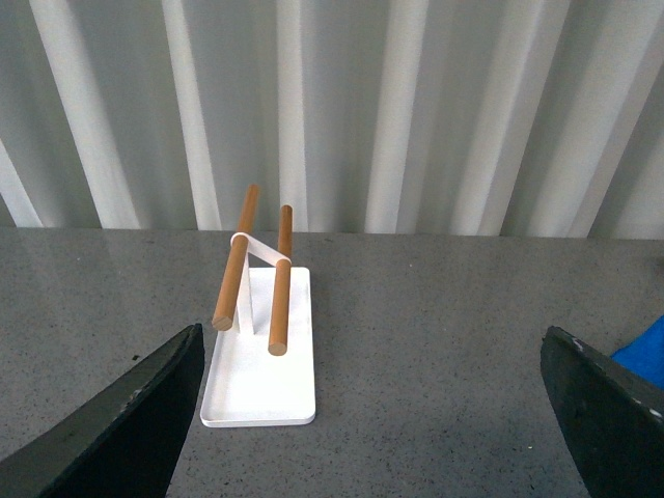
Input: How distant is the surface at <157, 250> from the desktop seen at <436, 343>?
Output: Close to 435 millimetres.
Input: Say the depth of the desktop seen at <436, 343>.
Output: It's 492 millimetres away.
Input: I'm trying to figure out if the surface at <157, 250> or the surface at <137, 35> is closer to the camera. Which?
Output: Closer: the surface at <137, 35>
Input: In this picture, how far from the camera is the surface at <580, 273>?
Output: The depth is 638 millimetres.
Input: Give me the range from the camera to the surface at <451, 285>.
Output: Around 595 millimetres.
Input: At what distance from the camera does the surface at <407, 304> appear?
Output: Maybe 553 millimetres.
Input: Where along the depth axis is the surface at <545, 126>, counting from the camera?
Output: It's roughly 656 millimetres from the lens.
